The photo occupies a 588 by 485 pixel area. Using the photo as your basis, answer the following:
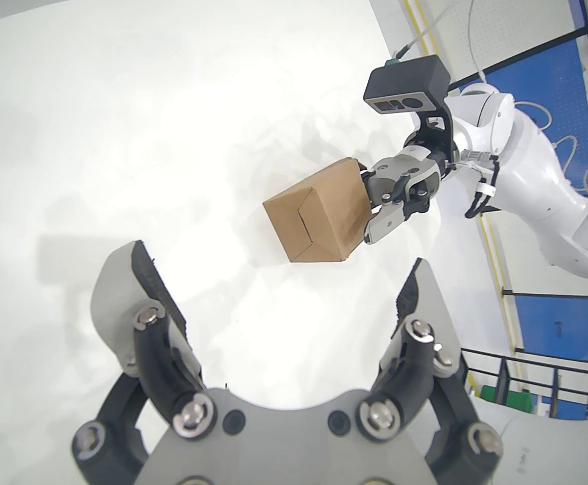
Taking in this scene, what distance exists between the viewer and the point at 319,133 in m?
0.35

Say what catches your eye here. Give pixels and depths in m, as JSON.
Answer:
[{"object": "carton", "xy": [311, 215], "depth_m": 0.243}]

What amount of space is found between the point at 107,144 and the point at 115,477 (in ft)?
0.69

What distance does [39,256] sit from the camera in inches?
5.88

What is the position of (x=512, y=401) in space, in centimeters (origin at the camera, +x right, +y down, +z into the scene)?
(197.5, 143.1, 202.9)

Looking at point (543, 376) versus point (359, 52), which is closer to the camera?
point (359, 52)

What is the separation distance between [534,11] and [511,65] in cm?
40.7

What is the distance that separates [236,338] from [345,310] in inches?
7.34

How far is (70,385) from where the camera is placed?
6.03 inches

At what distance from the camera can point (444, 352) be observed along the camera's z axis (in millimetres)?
80

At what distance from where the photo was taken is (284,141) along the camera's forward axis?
0.31m

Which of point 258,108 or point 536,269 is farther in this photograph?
point 536,269

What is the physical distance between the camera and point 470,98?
0.31 m

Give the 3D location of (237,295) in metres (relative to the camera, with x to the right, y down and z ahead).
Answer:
(-0.058, 0.055, 0.249)

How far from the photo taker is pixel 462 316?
2336mm

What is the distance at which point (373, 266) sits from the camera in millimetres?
431

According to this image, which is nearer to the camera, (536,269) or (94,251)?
(94,251)

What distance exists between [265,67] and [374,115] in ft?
0.79
